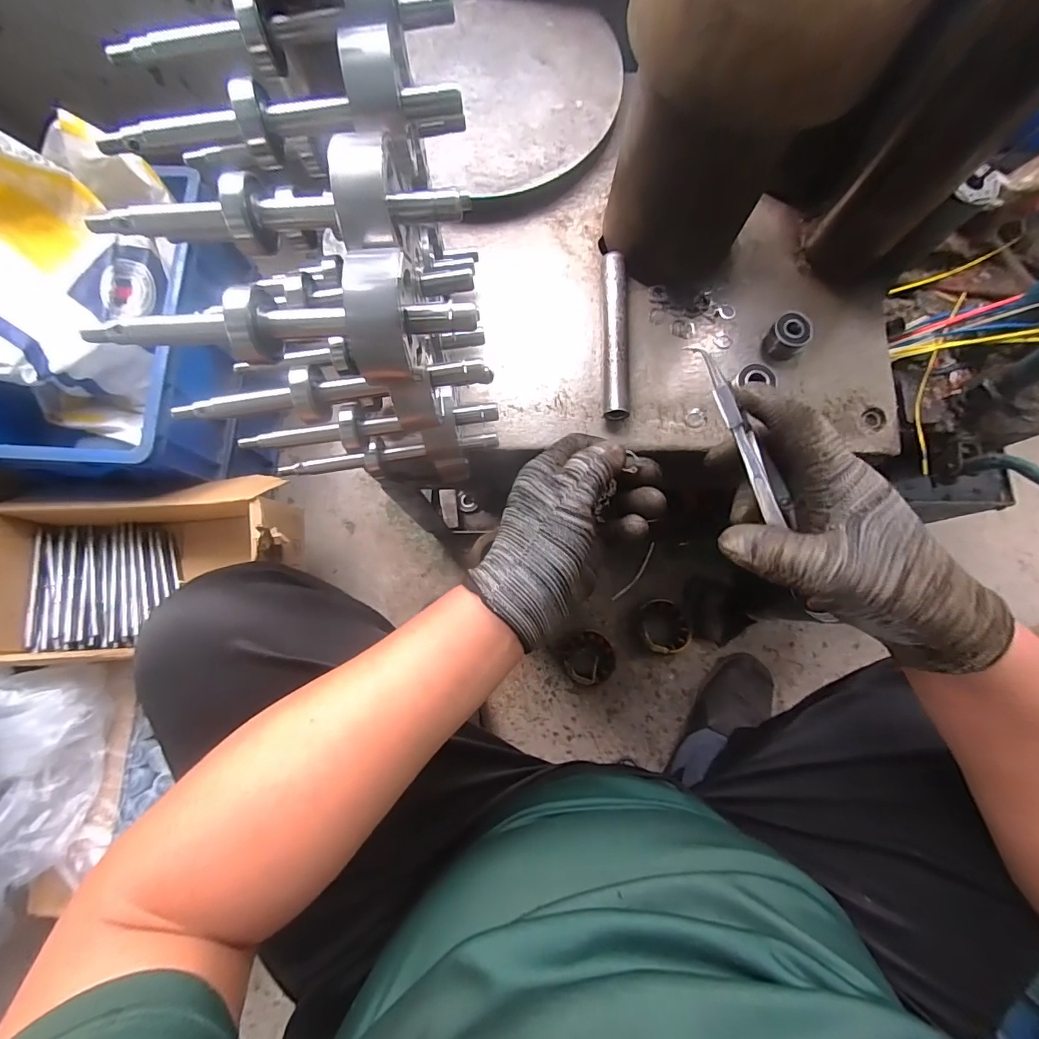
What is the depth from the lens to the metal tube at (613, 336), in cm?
39.0
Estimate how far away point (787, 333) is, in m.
0.380
